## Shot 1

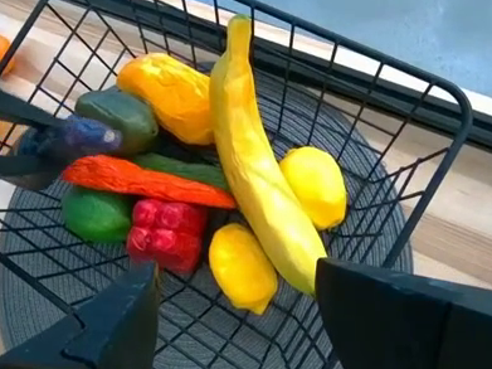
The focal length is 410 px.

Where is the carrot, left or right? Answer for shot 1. left
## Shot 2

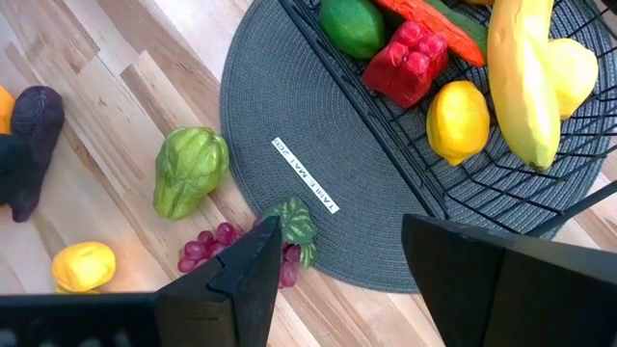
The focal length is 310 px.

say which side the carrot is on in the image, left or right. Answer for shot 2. right
